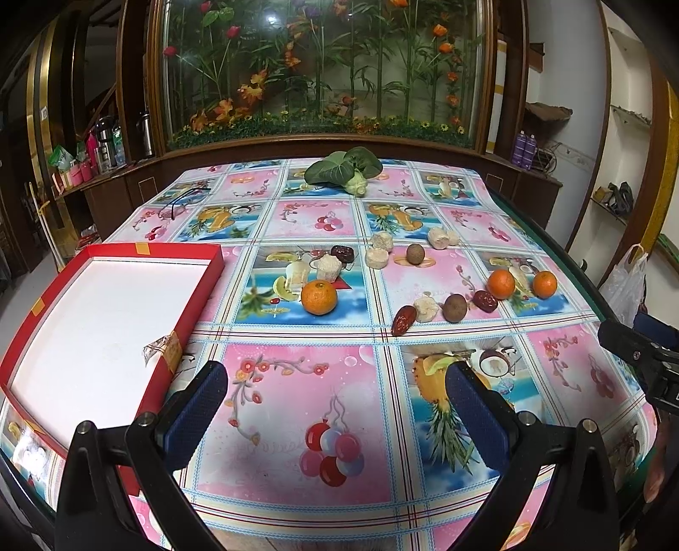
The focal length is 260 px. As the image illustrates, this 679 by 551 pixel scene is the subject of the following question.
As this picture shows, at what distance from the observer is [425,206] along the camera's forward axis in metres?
0.440

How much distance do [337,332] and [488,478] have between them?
0.556ft

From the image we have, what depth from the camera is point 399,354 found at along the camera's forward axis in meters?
0.203

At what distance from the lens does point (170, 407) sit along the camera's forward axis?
0.219 ft

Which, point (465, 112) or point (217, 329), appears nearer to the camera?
point (217, 329)

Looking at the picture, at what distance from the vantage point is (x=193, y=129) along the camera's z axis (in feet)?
3.537

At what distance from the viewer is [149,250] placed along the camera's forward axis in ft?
0.883

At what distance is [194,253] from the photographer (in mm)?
272

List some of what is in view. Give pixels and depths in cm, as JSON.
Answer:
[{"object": "red box", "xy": [187, 322], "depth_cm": 19.7}]

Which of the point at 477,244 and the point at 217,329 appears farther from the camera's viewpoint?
the point at 477,244

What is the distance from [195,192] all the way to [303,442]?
532 mm

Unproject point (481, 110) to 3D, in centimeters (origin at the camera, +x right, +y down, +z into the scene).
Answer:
(78.9, -96.2, 102.6)

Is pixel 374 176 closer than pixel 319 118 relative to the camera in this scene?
Yes

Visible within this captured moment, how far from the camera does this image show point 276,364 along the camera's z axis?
193 millimetres

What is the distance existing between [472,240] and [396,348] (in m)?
0.245

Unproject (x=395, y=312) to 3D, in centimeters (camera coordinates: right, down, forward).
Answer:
(5.5, 2.4, 23.9)

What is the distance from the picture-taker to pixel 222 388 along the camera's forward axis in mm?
98

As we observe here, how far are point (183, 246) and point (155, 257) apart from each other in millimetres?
52
